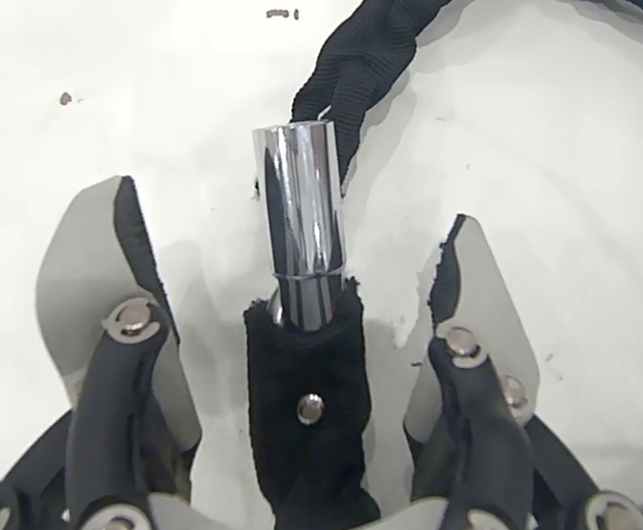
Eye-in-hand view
Looking through the camera, the surface at <112, 468> is about 3 in away.
The surface at <194, 301> has a depth from the camera of 6 in.
From the lens, the surface at <486, 322> is about 4 in away.
Between the surface at <157, 418> and the surface at <428, 62>, the one closer to the camera is the surface at <157, 418>.
